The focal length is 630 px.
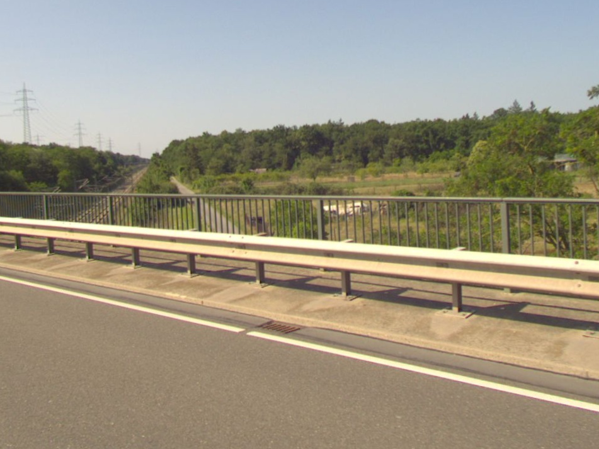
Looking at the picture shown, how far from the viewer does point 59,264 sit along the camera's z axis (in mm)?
10305

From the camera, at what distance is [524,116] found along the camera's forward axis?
16.4 metres

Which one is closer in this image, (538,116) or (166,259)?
(166,259)

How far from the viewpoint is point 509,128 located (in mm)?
15716

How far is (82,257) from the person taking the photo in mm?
10883

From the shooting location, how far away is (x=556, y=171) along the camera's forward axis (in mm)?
15528

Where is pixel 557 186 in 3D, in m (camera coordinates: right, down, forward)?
(6.02, -0.90, 15.01)

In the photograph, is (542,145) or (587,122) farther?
(542,145)

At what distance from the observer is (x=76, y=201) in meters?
12.3

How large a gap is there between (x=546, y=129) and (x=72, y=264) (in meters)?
10.9

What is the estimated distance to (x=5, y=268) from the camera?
10571mm

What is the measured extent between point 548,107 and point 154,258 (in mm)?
9967

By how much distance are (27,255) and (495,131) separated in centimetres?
1152

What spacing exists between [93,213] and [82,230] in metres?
1.92

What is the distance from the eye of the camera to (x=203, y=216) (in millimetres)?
9834

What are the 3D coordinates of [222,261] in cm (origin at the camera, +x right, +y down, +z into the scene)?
(-117, 53, 951)

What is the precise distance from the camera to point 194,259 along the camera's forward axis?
393 inches

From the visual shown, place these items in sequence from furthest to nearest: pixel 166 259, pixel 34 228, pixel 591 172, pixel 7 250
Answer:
1. pixel 591 172
2. pixel 7 250
3. pixel 34 228
4. pixel 166 259

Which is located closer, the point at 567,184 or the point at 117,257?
the point at 117,257

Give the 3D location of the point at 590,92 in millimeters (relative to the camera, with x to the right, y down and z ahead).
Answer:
(5630, -2496, 12291)

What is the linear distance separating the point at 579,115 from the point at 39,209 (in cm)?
1139

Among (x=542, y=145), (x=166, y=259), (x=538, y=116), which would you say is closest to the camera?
(x=166, y=259)

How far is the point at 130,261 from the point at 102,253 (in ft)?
4.30
